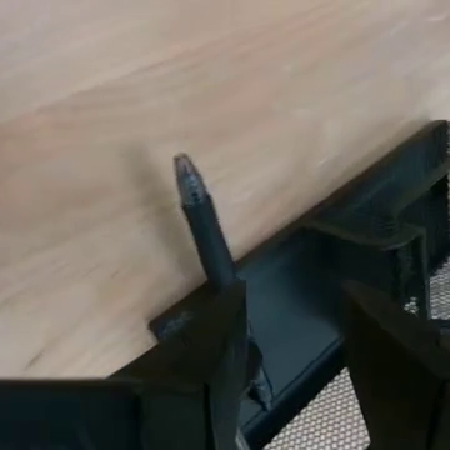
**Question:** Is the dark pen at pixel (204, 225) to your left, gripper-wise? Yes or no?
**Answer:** Yes

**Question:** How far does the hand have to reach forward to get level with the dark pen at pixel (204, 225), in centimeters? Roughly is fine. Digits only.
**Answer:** 3

